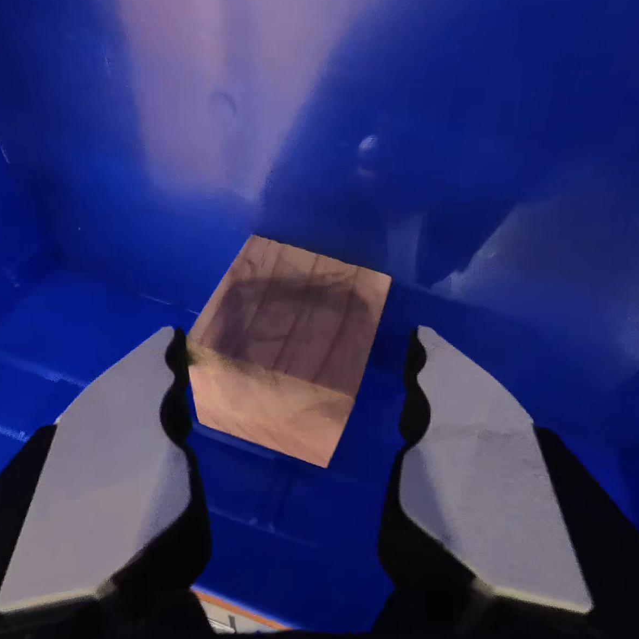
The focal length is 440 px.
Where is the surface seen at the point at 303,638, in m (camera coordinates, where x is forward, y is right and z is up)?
(0.047, -0.002, -0.038)

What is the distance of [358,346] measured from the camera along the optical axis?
126 millimetres

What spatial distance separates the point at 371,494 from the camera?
16.0 centimetres

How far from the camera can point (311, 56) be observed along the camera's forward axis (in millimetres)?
113

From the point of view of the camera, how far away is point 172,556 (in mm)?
63

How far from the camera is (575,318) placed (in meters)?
0.145

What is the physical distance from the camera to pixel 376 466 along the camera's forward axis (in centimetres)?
16.7

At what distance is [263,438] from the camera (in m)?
0.142

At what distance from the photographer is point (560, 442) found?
3.35 inches

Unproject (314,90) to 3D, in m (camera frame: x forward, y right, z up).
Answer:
(0.119, -0.002, 0.057)

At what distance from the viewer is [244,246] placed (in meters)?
0.150

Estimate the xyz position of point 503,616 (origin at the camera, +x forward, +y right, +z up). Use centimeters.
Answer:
(5.6, 2.4, -4.0)
